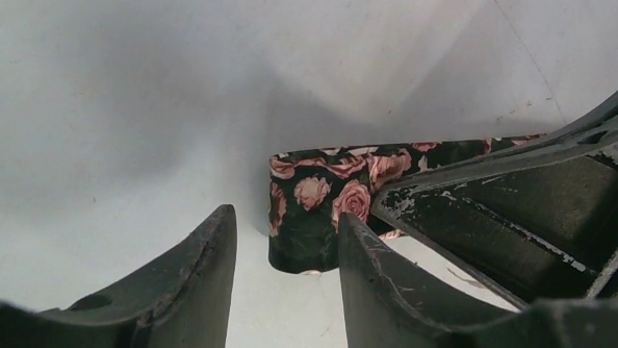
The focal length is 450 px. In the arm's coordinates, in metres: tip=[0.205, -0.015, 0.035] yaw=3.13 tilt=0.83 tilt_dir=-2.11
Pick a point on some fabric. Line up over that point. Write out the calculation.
Fabric: at (326, 180)
Going straight down, the gripper lands at: (244, 199)
Offset right in the picture ≈ 0.027 m
Offset up in the picture ≈ 0.007 m
Picture right, in the arm's axes = (cos(yaw), sin(yaw)) = (cos(3.13), sin(3.13)) = (-1.000, 0.012)
Picture up, in the arm's axes = (-sin(yaw), cos(yaw)) = (-0.012, -1.000)
Move = offset right · picture right + offset up · picture up = 0.027 · (-1.000, 0.012) + 0.007 · (-0.012, -1.000) = (-0.027, -0.007) m
Goal = tip + move = (0.205, -0.015) + (-0.027, -0.007) = (0.178, -0.022) m
Distance to move = √((-0.027)² + (-0.007)²) = 0.028 m
Lined up before the move (within 0.02 m)? 0.028 ≥ 0.02, so no
